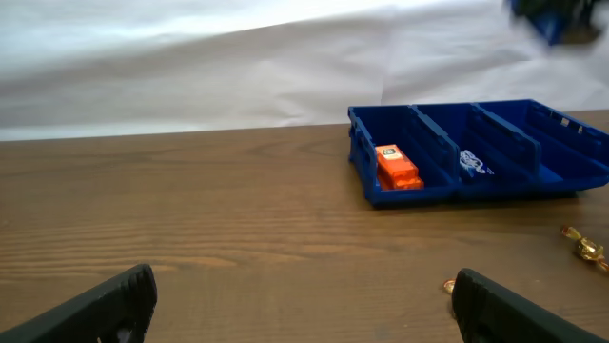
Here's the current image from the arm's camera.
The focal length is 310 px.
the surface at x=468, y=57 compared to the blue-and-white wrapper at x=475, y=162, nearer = The blue-and-white wrapper at x=475, y=162.
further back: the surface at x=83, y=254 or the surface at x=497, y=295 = The surface at x=83, y=254.
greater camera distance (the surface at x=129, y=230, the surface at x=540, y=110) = The surface at x=540, y=110.
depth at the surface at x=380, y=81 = 0.586 meters.
